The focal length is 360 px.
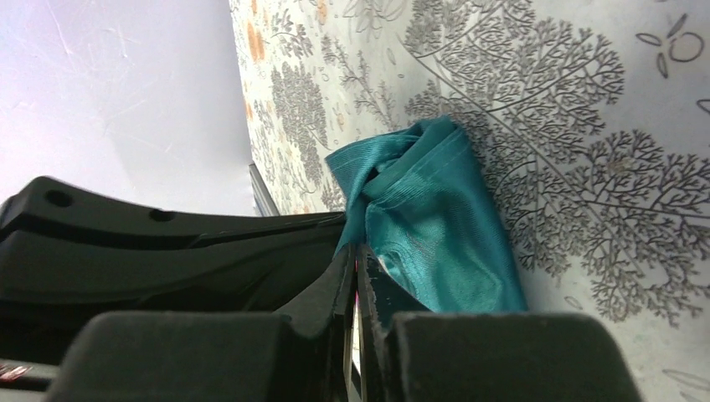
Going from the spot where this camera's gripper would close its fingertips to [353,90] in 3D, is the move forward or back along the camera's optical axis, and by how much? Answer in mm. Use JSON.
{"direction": "forward", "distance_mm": 59}

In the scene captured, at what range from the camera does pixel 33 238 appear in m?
0.110

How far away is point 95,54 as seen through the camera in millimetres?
493

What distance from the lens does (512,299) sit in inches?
4.92

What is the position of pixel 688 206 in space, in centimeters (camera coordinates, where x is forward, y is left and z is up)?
(7.7, -7.1, 0.0)

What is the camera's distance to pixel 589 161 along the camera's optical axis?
0.308 ft

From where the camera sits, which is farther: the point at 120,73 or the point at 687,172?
the point at 120,73

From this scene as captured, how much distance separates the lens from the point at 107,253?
12.0 centimetres

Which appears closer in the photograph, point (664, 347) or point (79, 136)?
point (664, 347)

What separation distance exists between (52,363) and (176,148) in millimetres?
576

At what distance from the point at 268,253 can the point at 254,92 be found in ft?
1.265

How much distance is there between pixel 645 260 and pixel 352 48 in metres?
0.165

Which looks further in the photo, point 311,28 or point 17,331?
point 311,28

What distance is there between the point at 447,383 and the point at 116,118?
658 millimetres

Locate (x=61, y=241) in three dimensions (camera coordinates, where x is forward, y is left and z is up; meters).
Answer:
(0.114, 0.095, -0.012)

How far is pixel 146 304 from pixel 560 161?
0.140m

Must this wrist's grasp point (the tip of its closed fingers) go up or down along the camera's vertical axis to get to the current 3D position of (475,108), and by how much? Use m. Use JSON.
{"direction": "up", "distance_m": 0.052}

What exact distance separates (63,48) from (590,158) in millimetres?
621

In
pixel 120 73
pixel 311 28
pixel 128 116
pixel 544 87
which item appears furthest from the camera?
pixel 128 116

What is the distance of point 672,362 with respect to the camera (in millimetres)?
88

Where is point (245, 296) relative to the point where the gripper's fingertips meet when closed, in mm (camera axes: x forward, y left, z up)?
(0, 46, -20)

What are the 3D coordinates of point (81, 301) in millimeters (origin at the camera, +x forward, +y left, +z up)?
(107, 83, -29)

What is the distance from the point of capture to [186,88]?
569 mm

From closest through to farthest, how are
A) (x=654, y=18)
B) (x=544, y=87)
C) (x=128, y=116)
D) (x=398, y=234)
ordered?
(x=654, y=18) → (x=544, y=87) → (x=398, y=234) → (x=128, y=116)

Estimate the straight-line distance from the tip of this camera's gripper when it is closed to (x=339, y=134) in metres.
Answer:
0.117

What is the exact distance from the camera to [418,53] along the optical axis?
147mm

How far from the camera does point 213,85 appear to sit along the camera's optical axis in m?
0.583
